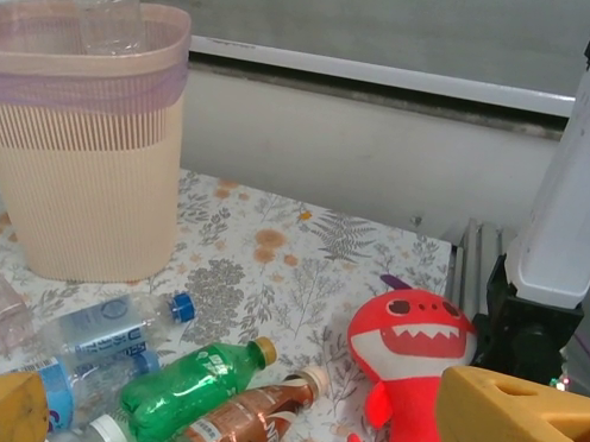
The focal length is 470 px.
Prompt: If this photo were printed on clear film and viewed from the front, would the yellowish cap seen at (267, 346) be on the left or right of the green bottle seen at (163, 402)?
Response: Right

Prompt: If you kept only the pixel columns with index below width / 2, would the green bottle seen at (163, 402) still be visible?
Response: Yes

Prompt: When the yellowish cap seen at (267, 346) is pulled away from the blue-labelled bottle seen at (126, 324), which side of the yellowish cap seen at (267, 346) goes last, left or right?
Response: Left

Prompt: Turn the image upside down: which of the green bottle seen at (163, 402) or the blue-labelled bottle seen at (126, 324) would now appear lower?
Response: The blue-labelled bottle

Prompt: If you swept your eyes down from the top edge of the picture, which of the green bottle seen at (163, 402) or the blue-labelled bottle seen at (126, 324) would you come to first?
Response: The blue-labelled bottle

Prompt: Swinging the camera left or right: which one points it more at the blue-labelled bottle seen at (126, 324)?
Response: Left

